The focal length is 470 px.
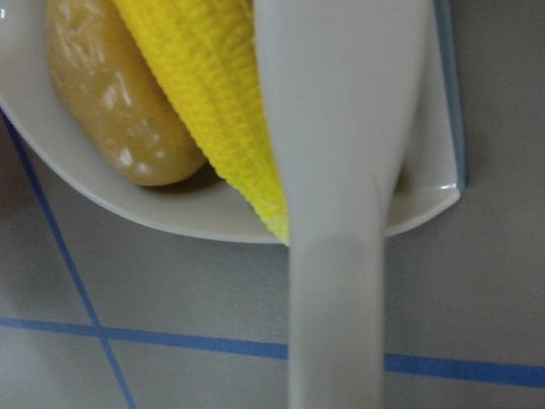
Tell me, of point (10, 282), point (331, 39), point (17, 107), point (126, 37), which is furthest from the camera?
point (10, 282)

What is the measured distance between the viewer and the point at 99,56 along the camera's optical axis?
17.3 cm

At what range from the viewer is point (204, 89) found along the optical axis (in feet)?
0.488

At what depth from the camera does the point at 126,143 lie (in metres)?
0.180

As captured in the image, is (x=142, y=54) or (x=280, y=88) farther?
(x=142, y=54)

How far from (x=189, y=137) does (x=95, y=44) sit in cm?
4.7

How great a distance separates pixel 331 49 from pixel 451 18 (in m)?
0.080

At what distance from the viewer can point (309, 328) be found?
0.346 ft

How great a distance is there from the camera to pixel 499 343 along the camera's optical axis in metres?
0.187

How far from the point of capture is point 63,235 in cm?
34.2

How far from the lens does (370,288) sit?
0.335 feet

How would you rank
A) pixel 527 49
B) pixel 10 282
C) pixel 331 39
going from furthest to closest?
1. pixel 10 282
2. pixel 527 49
3. pixel 331 39

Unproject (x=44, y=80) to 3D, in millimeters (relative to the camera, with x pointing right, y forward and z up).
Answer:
(-98, 203, 53)

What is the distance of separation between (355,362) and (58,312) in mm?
352

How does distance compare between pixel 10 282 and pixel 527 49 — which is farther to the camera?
pixel 10 282

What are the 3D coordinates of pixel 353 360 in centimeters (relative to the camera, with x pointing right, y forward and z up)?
(1.8, 10.4, -3.4)

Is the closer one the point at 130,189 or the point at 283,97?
the point at 283,97

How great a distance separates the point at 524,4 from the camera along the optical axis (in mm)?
139

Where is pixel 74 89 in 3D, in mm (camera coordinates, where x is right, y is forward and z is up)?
(-77, 185, 45)

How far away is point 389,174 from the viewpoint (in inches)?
3.99

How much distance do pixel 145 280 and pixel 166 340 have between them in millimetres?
46

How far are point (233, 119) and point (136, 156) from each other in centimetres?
5.2

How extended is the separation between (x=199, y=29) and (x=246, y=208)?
0.071 m
